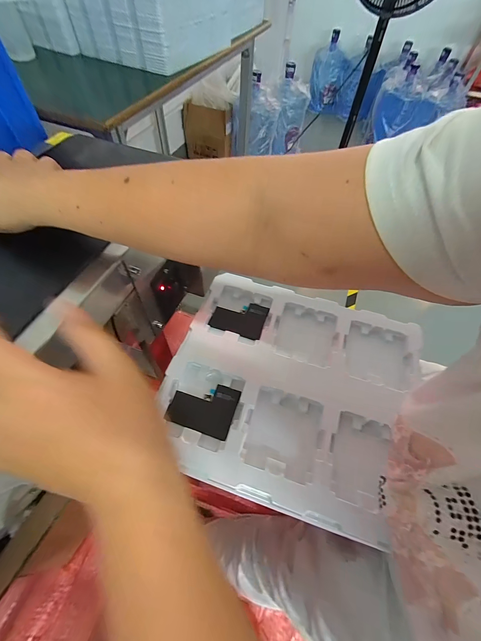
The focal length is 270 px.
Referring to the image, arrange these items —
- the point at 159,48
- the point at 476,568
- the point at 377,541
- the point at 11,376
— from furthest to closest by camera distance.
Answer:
the point at 159,48 → the point at 377,541 → the point at 476,568 → the point at 11,376

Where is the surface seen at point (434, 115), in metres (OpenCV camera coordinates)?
(1.296, -1.374, 1.797)

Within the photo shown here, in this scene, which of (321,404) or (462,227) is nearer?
(462,227)

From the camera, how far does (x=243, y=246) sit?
19.5cm

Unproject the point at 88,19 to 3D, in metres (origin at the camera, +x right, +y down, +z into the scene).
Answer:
(-0.356, -0.706, 0.630)

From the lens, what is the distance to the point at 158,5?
1.793 feet

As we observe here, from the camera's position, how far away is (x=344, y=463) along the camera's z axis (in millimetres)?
305

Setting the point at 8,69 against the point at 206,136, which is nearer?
the point at 8,69

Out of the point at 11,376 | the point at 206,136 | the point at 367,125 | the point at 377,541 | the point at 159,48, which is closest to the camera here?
the point at 11,376

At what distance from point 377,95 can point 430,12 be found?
0.528 metres

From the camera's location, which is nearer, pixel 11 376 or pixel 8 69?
pixel 11 376

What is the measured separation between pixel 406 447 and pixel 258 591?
48.4 centimetres

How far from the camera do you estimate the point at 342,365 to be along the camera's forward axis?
0.359 m

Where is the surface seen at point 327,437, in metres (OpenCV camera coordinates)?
(0.100, 0.135, 0.310)

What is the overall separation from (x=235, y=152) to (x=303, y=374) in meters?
1.928

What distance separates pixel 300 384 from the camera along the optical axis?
1.118 ft

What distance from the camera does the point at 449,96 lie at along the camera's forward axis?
173.3 centimetres

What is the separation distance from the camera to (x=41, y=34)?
681mm

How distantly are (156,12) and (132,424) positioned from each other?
817 mm

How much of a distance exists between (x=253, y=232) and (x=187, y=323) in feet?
2.832

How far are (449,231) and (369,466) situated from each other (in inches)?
10.64

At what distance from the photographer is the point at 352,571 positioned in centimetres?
35.0

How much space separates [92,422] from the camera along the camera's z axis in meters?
0.131
